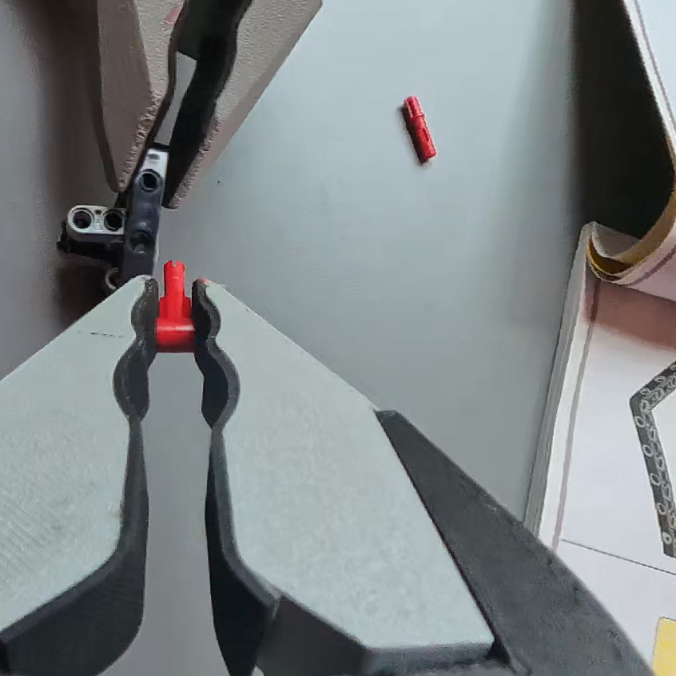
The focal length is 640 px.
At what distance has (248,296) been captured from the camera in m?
0.22

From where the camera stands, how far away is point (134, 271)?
160mm

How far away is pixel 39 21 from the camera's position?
204 millimetres

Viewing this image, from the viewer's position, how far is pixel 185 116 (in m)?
0.16

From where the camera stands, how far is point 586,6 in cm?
29.8

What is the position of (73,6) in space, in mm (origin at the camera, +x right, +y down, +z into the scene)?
(-94, -116, 209)

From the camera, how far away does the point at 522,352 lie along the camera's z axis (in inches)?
10.25

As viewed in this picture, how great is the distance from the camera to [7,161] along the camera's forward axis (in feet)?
0.63

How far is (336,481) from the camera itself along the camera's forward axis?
8.6 cm

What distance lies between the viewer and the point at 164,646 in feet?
0.62
